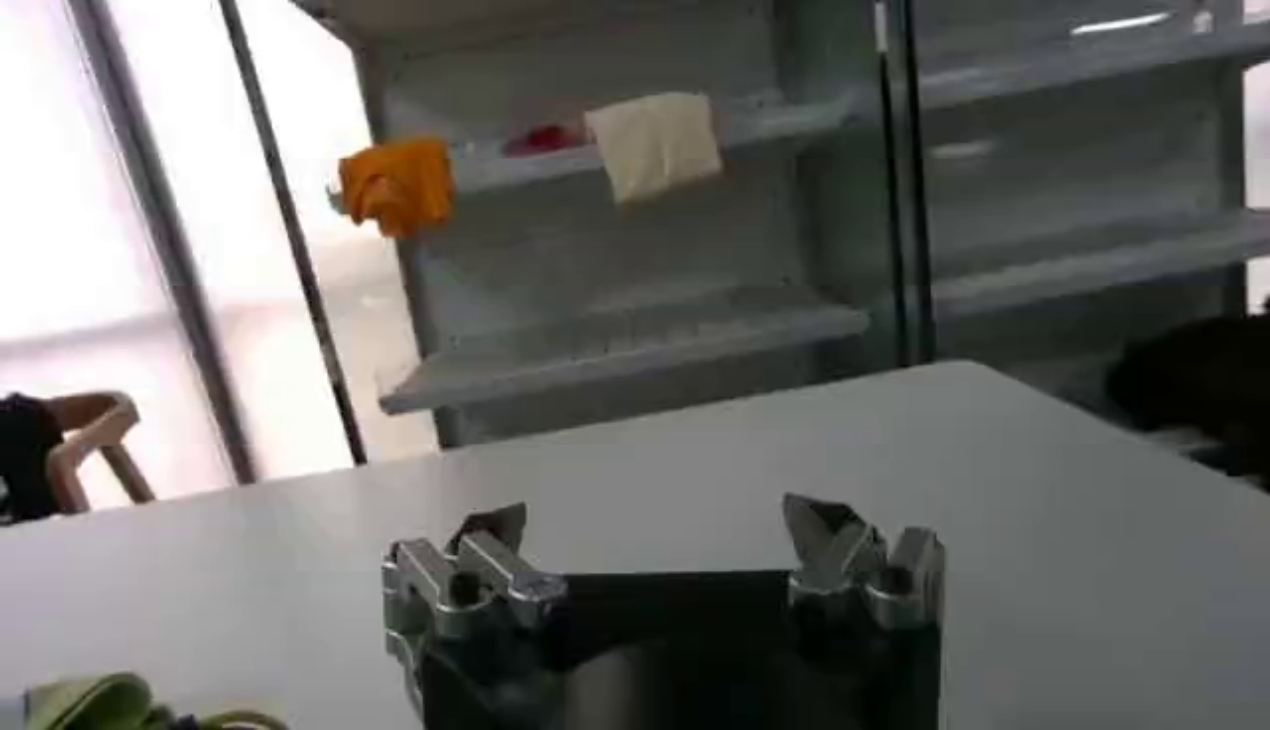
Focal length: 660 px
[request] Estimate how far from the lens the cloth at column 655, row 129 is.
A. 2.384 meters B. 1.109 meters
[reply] B
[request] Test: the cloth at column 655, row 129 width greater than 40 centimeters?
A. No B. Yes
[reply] A
